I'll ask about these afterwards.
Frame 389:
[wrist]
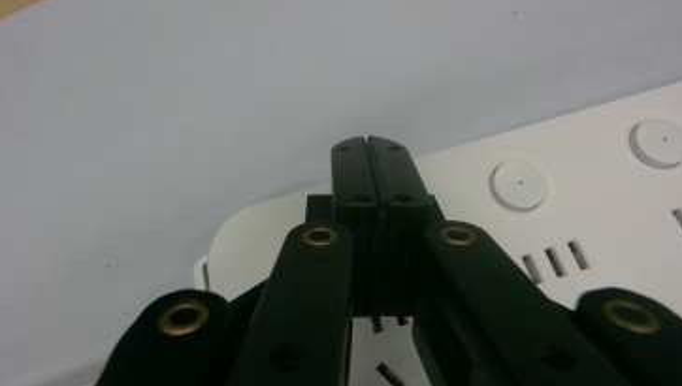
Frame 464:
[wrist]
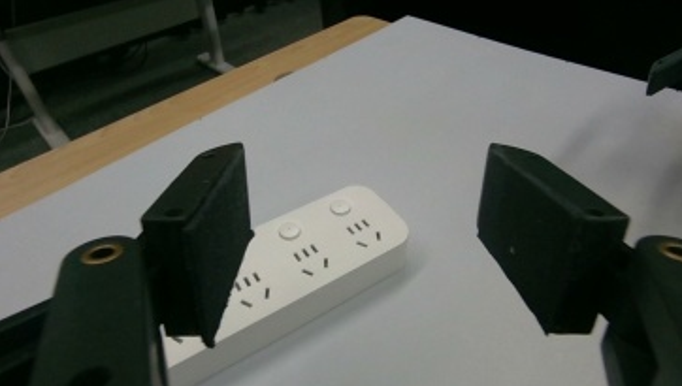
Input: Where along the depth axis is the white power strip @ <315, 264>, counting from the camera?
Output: About 26.7 cm from the camera.
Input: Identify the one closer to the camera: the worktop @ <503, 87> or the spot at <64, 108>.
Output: I'd say the worktop @ <503, 87>.
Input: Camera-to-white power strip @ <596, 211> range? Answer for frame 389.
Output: Somewhere near 11.1 cm.
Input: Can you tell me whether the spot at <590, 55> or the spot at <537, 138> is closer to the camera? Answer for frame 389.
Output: Going with the spot at <537, 138>.
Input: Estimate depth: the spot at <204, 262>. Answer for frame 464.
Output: Approximately 7.8 cm.
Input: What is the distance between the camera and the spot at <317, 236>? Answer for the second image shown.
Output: Roughly 28.5 cm from the viewpoint.
